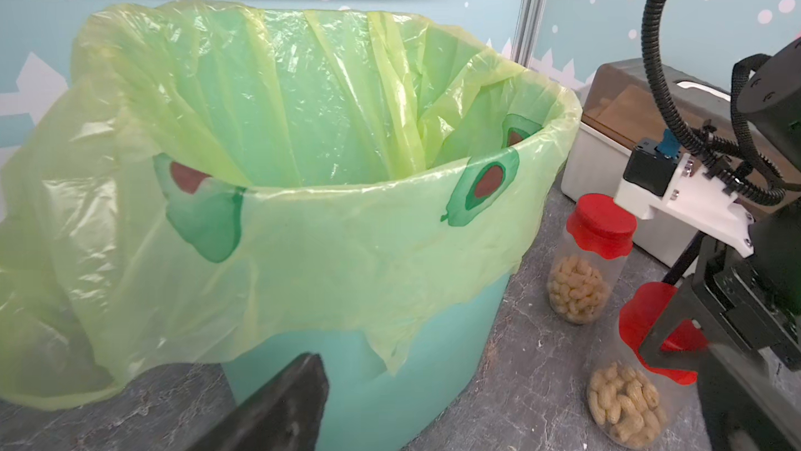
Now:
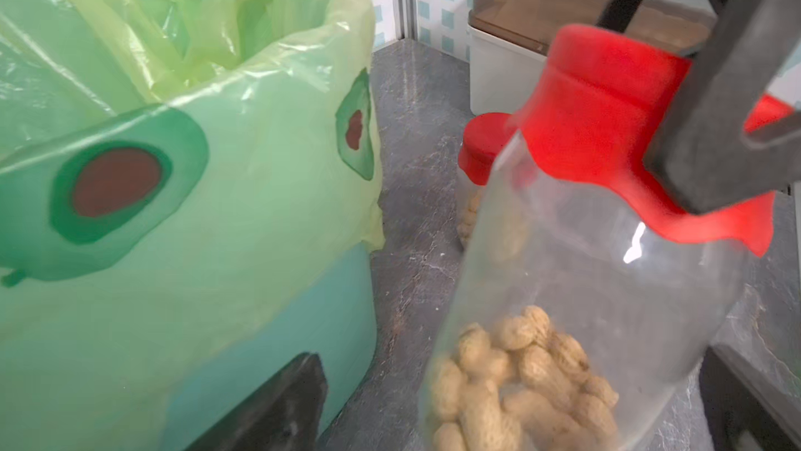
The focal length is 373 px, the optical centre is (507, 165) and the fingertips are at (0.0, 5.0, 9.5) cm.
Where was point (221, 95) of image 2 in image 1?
[529, 148]
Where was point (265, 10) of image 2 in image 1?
[487, 93]
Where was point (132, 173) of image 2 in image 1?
[494, 179]
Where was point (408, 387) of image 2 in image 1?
[497, 409]
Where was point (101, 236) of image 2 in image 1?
[472, 208]
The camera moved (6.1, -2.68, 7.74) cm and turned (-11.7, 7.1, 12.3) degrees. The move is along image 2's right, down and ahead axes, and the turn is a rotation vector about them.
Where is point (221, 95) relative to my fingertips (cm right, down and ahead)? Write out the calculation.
In image 1: (529, 148)
Lens distortion: small
Without the rotation = (529, 148) rotated by (11.7, -7.1, -12.3) degrees = (470, 71)
Disparity in x = 470 - 221 = 249 px
Pixels from centre = 470 - 507 = -37 px
Depth = (focal length · move right - pixels from centre · move ahead) / disparity = (373 · 6.1 - (-37) · 7.74) / 249 = (2275.3 - (-286.38)) / 249 = 2561.68 / 249 = 10.3 cm
Right of the camera = (x - centre x) · depth / focal length = (221 - 507) · 10.3 / 373 = -7.9 cm
Down from the camera = (y - centre y) · depth / focal length = (95 - 165) · 10.3 / 373 = -1.9 cm
From the fingertips = (right, down, depth) - fingertips = (-7.9, -1.9, 10.3) - (0.0, 5.0, 9.5) = (-7.9, -6.9, 0.8) cm
Would closing now pinch that exact spot? no
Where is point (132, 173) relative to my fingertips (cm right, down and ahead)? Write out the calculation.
In image 1: (494, 179)
Lens distortion: small
Without the rotation = (494, 179) rotated by (11.7, -7.1, -12.3) degrees = (442, 110)
Disparity in x = 442 - 132 = 310 px
Pixels from centre = 442 - 507 = -65 px
Depth = (focal length · move right - pixels from centre · move ahead) / disparity = (373 · 6.1 - (-65) · 7.74) / 310 = (2275.3 - (-503.1)) / 310 = 2778.4 / 310 = 9.0 cm
Right of the camera = (x - centre x) · depth / focal length = (132 - 507) · 9.0 / 373 = -9.0 cm
Down from the camera = (y - centre y) · depth / focal length = (173 - 165) · 9.0 / 373 = 0.2 cm
From the fingertips = (right, down, depth) - fingertips = (-9.0, 0.2, 9.0) - (0.0, 5.0, 9.5) = (-9.0, -4.8, -0.5) cm
Would closing now pinch that exact spot? no
